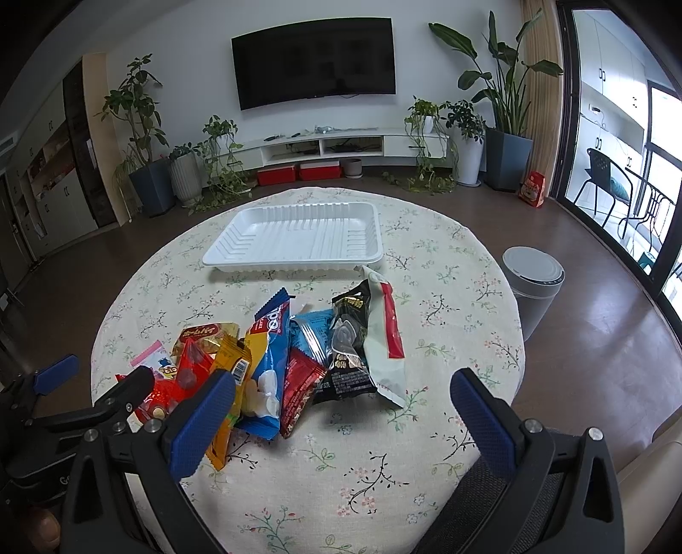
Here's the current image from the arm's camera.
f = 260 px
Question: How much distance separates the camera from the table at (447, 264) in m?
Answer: 0.369 metres.

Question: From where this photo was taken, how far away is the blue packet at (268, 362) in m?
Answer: 0.205 metres.

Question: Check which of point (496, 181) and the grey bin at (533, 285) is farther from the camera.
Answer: Point (496, 181).

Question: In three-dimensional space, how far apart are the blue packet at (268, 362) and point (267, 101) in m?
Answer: 2.372 metres.

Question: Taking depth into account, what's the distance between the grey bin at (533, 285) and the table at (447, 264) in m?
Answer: 0.418 metres.

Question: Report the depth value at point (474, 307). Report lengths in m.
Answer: 0.301 metres.

